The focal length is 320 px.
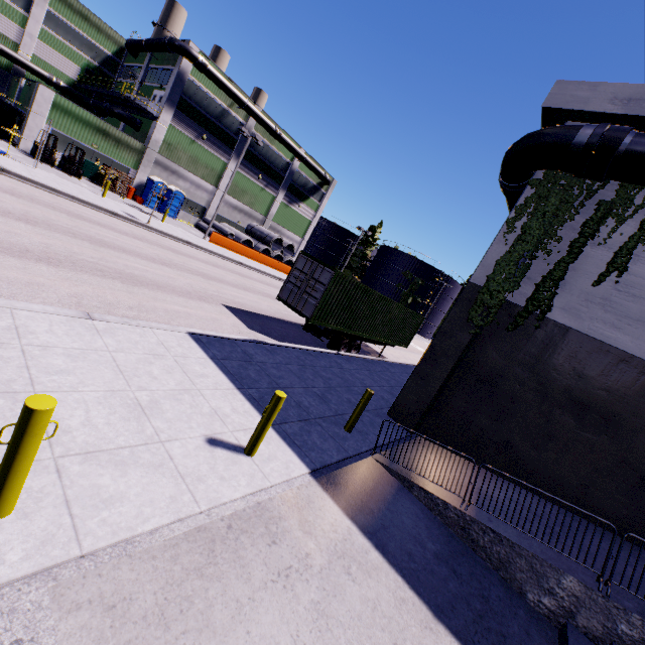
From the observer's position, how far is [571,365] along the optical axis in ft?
27.7

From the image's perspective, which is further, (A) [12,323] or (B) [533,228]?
(B) [533,228]

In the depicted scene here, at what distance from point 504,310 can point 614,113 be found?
17.7 ft

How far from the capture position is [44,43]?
33750 mm

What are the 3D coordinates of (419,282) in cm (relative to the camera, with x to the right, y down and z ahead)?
(1771, -725, 5872)

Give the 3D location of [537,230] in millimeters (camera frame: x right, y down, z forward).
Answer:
(5885, -2522, 8820)

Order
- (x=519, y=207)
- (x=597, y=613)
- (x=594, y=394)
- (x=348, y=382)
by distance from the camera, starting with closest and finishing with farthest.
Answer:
(x=597, y=613)
(x=594, y=394)
(x=519, y=207)
(x=348, y=382)

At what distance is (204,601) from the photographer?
3129 mm

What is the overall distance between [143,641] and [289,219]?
155 feet

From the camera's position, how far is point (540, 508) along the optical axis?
767 cm

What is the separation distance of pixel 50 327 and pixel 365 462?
22.1 feet

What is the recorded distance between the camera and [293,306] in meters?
13.6

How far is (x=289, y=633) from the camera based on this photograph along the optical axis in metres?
3.24

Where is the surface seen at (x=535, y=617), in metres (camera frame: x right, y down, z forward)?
(3.49, 4.82, 5.27)

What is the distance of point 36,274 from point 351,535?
9263mm

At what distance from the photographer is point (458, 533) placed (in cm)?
627

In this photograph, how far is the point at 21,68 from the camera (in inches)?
1294

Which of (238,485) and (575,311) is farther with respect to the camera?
(575,311)

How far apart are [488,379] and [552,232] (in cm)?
439

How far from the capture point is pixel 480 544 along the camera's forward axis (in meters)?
6.04

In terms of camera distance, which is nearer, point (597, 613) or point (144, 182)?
point (597, 613)

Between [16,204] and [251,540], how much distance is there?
15.5 meters

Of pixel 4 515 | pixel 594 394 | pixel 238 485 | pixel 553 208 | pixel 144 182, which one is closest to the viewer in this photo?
pixel 4 515
